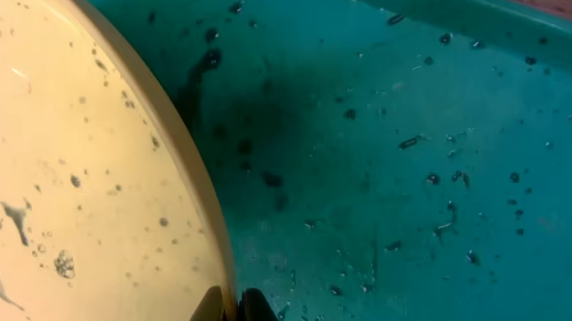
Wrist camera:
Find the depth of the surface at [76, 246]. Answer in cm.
11.4
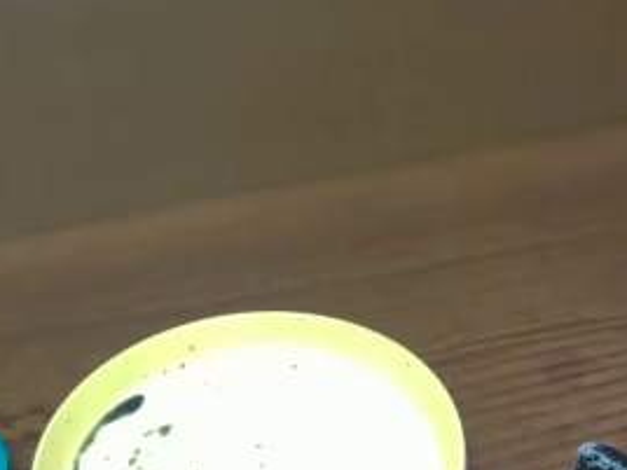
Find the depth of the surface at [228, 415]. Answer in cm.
37.0
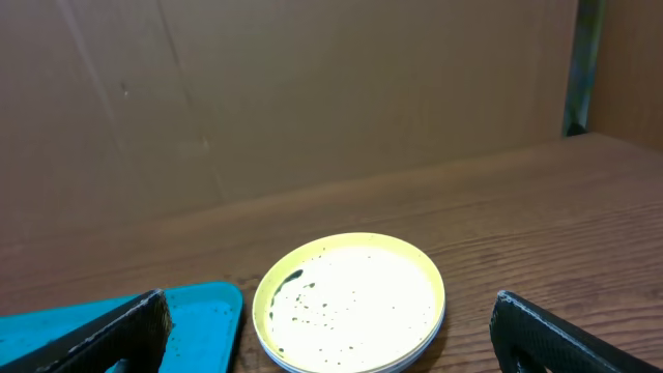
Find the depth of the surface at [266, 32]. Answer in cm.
52.6
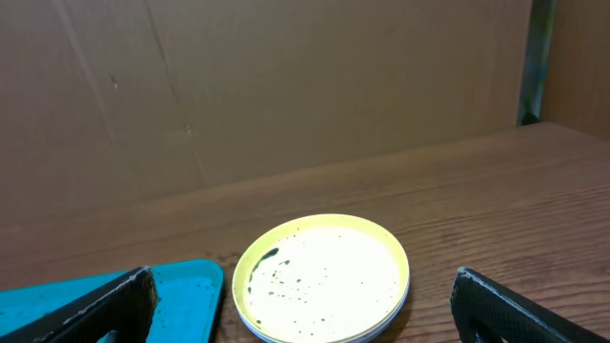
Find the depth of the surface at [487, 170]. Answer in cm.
50.4
